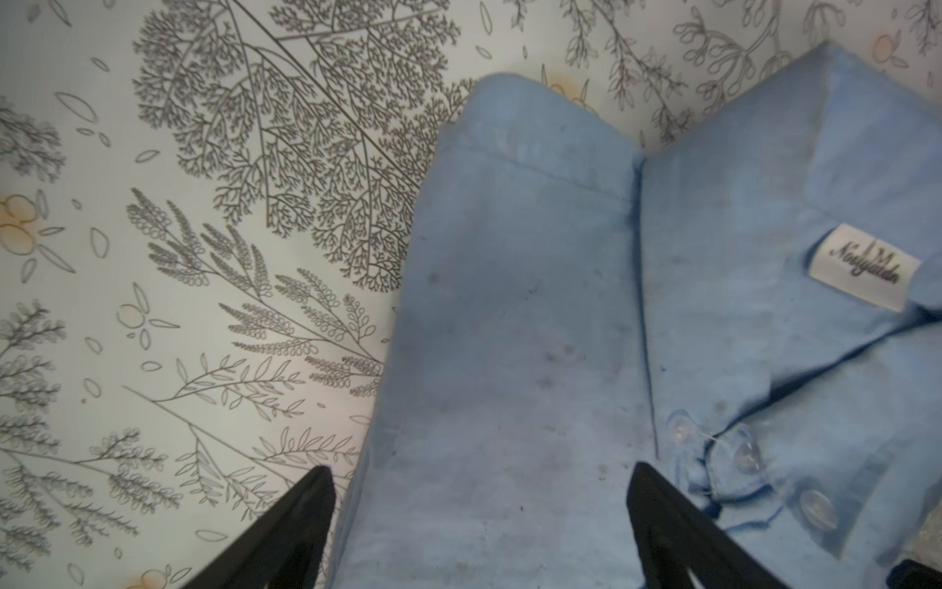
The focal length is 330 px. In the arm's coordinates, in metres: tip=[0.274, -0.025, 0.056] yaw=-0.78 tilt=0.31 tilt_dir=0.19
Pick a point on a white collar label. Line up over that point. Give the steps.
White collar label: at (861, 268)
Where the gripper would land: (457, 405)
Offset right in the image ≈ 0.135 m
Offset up in the image ≈ 0.052 m
Image right, in the arm's axes = (cos(yaw), sin(yaw)) = (cos(-0.78), sin(-0.78)) = (0.711, -0.703)
Image up, in the arm's axes = (-sin(yaw), cos(yaw)) = (0.703, 0.711)
Move = offset right × image right + offset up × image up = 0.135 × (0.711, -0.703) + 0.052 × (0.703, 0.711) = (0.133, -0.058) m
Target = tip + move = (0.274, -0.025) + (0.133, -0.058) = (0.407, -0.083) m
Distance to move = √(0.133² + (-0.058)²) = 0.145 m
Lined up to begin with (within 0.02 m)? 0.145 ≥ 0.02, so no
